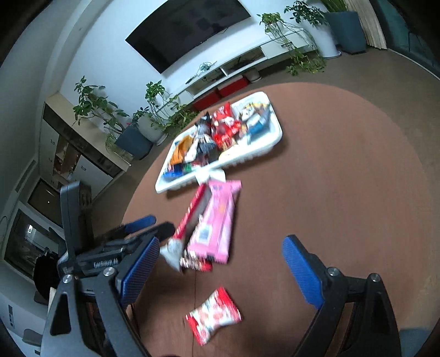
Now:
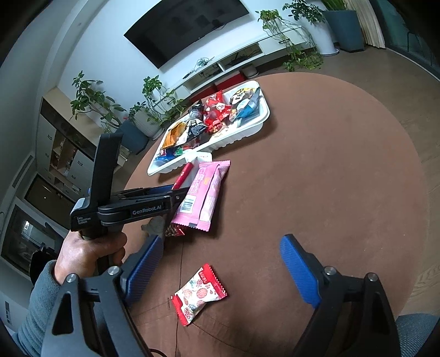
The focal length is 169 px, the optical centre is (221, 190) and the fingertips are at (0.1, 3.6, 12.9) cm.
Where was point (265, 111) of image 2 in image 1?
[277, 130]
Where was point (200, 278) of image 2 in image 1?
[215, 301]
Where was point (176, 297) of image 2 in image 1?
[192, 318]
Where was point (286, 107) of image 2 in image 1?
[296, 123]
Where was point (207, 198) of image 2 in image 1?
[224, 228]
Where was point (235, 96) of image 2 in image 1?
[244, 111]
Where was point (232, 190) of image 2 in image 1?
[244, 213]
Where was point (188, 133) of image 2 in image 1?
[196, 150]
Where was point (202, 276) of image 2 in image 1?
[217, 299]
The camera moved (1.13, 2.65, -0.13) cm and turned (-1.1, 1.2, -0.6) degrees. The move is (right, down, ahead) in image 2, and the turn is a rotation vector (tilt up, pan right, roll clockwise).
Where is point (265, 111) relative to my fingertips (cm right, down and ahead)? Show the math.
In image 1: (277, 130)
Lens distortion: too large to triangulate
Depth by eye ≈ 21.8 cm
Right of the camera ≈ 6.4 cm
Down from the camera ≈ -11.4 cm
From the fingertips = (right, down, depth) - fingertips = (6.4, -11.4, 21.8) - (0.1, 3.6, 12.9) = (6.3, -15.0, 8.9) cm
Is that point where the fingertips would close? no
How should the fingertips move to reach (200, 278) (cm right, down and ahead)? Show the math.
In image 1: (215, 301)
Lens distortion: too large to triangulate
Depth by eye ≈ 16.1 cm
Right of the camera ≈ -2.2 cm
Down from the camera ≈ 9.3 cm
From the fingertips = (right, down, depth) - fingertips = (-2.2, 9.3, 16.1) - (0.1, 3.6, 12.9) = (-2.3, 5.7, 3.2) cm
Is that point where the fingertips would close? no
